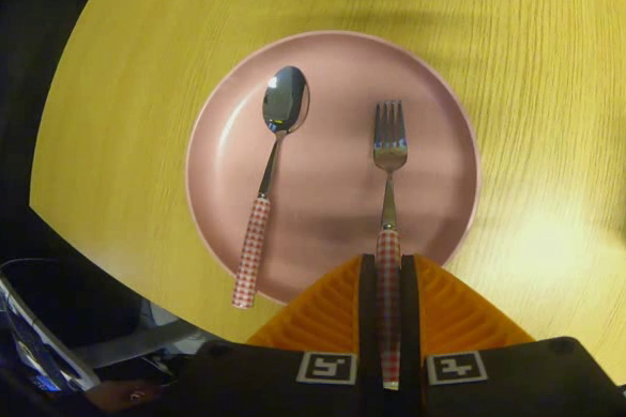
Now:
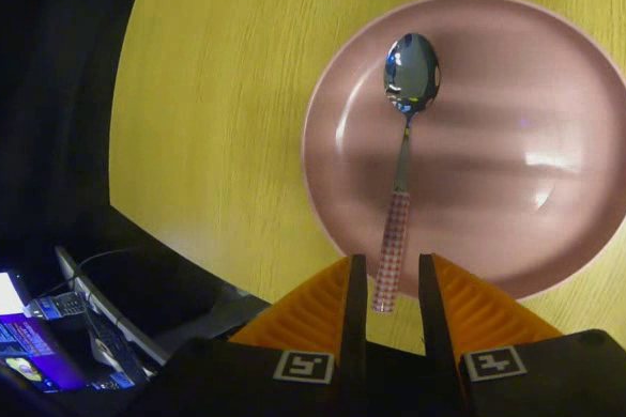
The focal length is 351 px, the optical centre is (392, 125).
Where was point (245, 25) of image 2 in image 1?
[162, 51]
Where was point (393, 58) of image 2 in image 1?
[270, 86]
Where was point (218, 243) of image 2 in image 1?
[117, 247]
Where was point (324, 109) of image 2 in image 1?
[207, 130]
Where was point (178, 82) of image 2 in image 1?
[101, 97]
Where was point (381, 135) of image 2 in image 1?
[252, 154]
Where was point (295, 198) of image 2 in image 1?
[181, 208]
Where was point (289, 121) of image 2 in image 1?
[183, 138]
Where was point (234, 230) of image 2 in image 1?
[131, 236]
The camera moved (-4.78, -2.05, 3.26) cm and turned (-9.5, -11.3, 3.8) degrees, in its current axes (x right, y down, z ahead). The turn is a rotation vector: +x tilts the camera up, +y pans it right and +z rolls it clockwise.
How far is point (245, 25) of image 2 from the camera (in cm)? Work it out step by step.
Same point in image 1: (162, 51)
Lens distortion: too large to triangulate
Depth by eye ~ 29.6 cm
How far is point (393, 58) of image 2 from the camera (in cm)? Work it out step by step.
Same point in image 1: (270, 86)
Lens distortion: too large to triangulate
Depth by eye ~ 23.4 cm
